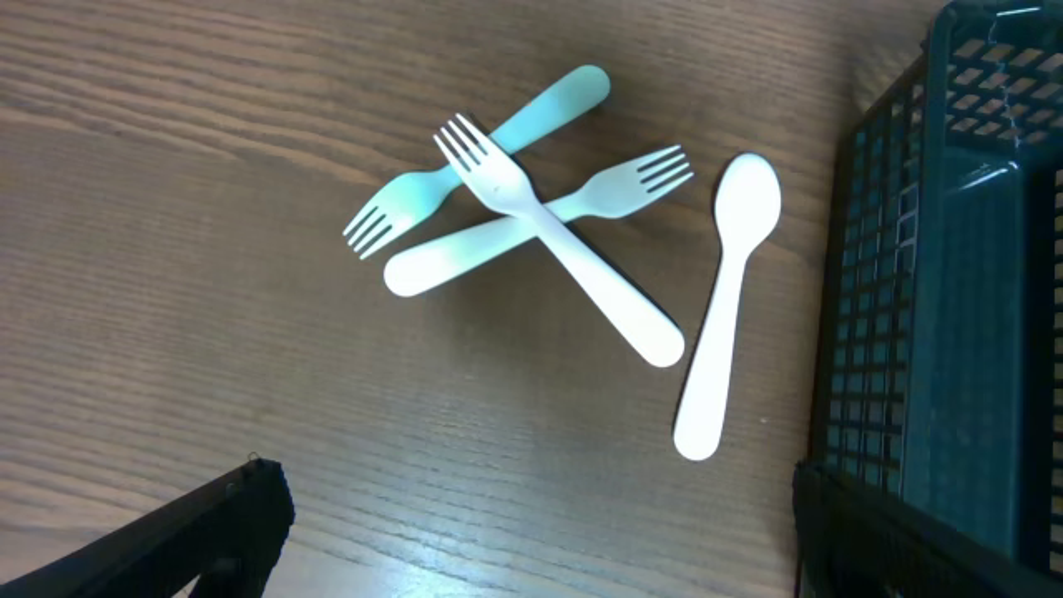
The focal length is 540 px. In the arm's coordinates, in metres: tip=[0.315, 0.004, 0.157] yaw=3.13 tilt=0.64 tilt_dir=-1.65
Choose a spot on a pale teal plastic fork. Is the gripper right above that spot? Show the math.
Pale teal plastic fork: pixel (411, 196)
Spot straight below the gripper: (513, 433)
Error right in the picture ≈ -0.053 m
Error up in the picture ≈ 0.114 m
Picture right, in the arm's axes = (cos(yaw), sin(yaw)) = (cos(3.13), sin(3.13)) = (-1.000, 0.012)
Picture up, in the arm's axes = (-sin(yaw), cos(yaw)) = (-0.012, -1.000)
Move = error right × picture right + error up × picture up = -0.053 × (-1.000, 0.012) + 0.114 × (-0.012, -1.000) = (0.052, -0.115) m
Target = tip + move = (0.315, 0.004) + (0.052, -0.115) = (0.367, -0.111) m
Distance to move = √(0.052² + (-0.115)²) = 0.126 m
Lined up (within 0.02 m)? 0.126 ≥ 0.02, so no
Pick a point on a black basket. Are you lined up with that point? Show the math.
Black basket: pixel (987, 331)
Spot straight below the gripper: (513, 433)
Error right in the picture ≈ 0.239 m
Error up in the picture ≈ 0.051 m
Picture right, in the arm's axes = (cos(yaw), sin(yaw)) = (cos(3.13), sin(3.13)) = (-1.000, 0.012)
Picture up, in the arm's axes = (-sin(yaw), cos(yaw)) = (-0.012, -1.000)
Move = error right × picture right + error up × picture up = 0.239 × (-1.000, 0.012) + 0.051 × (-0.012, -1.000) = (-0.240, -0.048) m
Target = tip + move = (0.315, 0.004) + (-0.240, -0.048) = (0.075, -0.044) m
Distance to move = √((-0.240)² + (-0.048)²) = 0.245 m
Lined up (within 0.02 m)? 0.245 ≥ 0.02, so no
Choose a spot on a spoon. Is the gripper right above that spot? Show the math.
Spoon: pixel (751, 193)
Spot straight below the gripper: (513, 433)
Error right in the picture ≈ 0.122 m
Error up in the picture ≈ 0.122 m
Picture right, in the arm's axes = (cos(yaw), sin(yaw)) = (cos(3.13), sin(3.13)) = (-1.000, 0.012)
Picture up, in the arm's axes = (-sin(yaw), cos(yaw)) = (-0.012, -1.000)
Move = error right × picture right + error up × picture up = 0.122 × (-1.000, 0.012) + 0.122 × (-0.012, -1.000) = (-0.123, -0.121) m
Target = tip + move = (0.315, 0.004) + (-0.123, -0.121) = (0.192, -0.117) m
Distance to move = √((-0.123)² + (-0.121)²) = 0.173 m
Lined up (within 0.02 m)? 0.173 ≥ 0.02, so no
